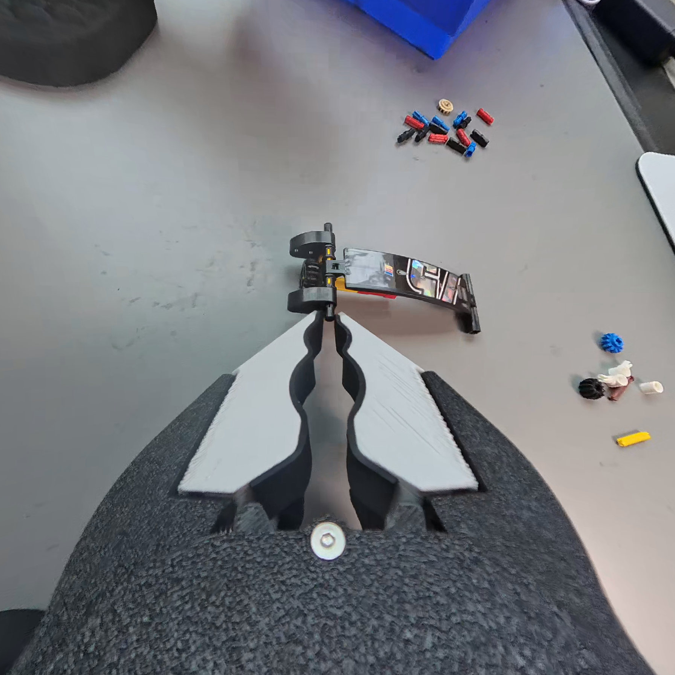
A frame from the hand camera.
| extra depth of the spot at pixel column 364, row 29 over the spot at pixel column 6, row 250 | 13 centimeters |
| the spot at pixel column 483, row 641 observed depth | 4 centimeters |
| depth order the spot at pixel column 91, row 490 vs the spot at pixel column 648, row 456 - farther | the spot at pixel column 648, row 456 |
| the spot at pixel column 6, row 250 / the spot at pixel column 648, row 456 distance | 38 centimeters |
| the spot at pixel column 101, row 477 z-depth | 12 centimeters |
